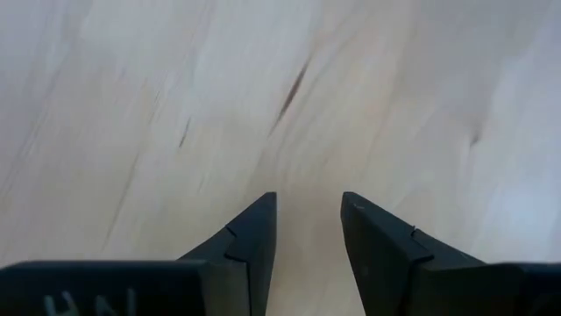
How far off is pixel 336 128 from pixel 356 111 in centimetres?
1.2

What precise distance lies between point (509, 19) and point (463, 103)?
51 millimetres

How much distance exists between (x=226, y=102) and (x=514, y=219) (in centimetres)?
14.2

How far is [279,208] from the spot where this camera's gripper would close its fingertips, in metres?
0.02

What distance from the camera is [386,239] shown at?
69 millimetres

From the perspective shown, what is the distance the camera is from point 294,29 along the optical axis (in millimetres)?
128

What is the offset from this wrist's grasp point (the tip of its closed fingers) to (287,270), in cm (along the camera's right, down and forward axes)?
(-0.8, 2.7, 0.8)

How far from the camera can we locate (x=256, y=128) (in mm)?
122

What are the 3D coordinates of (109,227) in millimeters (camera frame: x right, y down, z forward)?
(-70, 27, 113)

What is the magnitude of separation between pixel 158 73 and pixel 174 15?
27mm

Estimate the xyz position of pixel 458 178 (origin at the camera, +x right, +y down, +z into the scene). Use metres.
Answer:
(0.080, 0.008, 0.129)

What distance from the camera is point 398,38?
132mm

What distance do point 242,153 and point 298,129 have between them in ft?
0.09

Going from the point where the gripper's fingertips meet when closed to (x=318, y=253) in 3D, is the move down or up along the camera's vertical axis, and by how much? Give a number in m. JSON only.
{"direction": "down", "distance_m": 0.020}

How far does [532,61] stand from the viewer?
138mm

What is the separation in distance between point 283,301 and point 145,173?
0.255 feet

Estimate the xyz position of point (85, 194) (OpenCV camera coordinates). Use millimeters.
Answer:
(-80, 13, 113)

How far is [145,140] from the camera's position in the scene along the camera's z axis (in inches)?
4.62

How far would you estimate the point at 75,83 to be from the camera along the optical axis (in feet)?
0.38

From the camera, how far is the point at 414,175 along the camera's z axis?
127 millimetres

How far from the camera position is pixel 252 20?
0.13 m

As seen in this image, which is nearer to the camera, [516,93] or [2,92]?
[2,92]

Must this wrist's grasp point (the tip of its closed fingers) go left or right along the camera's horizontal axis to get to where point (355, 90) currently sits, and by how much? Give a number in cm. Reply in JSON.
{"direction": "right", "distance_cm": 2.3}
